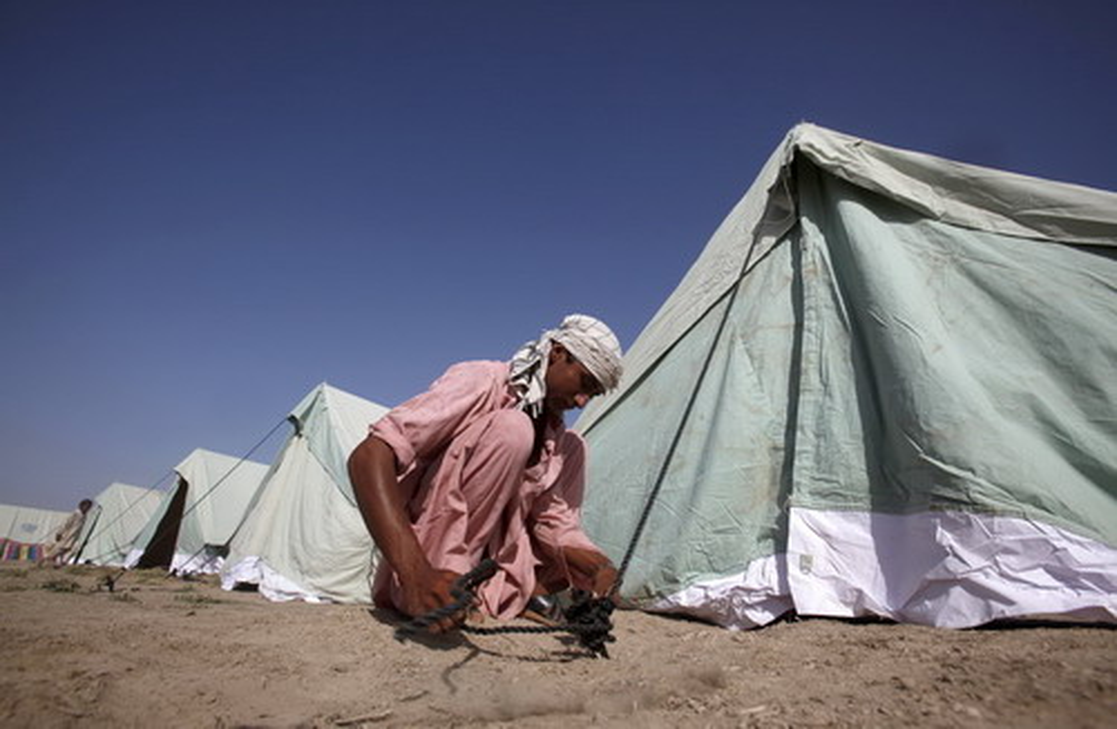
Hey, how wide's the white head wrap at (577, 345)?
Options: 0.26 m | 0.40 m
0.26 m
Report the longest visible dimension of the white head wrap at (577, 345).
Options: 0.19 m | 0.73 m | 0.37 m
0.37 m
